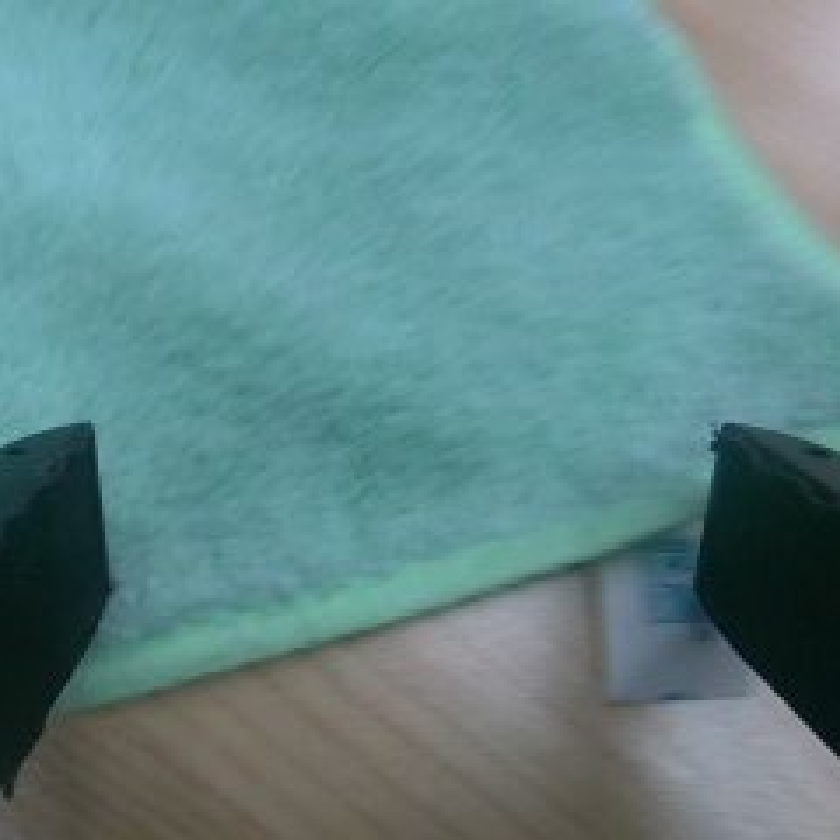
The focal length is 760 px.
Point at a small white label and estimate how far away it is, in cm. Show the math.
Location: (663, 621)
Endpoints: (634, 547), (682, 697)
Apparent size = √((682 - 634)² + (697 - 547)²) = 157 px
Real size ≈ 2.1 cm
Distance from the camera = focal length × real size / apparent size = 760 × 2.1 / 157 = 10.2 cm
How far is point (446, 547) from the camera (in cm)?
9.5
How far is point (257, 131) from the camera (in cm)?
12.0
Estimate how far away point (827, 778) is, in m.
0.100
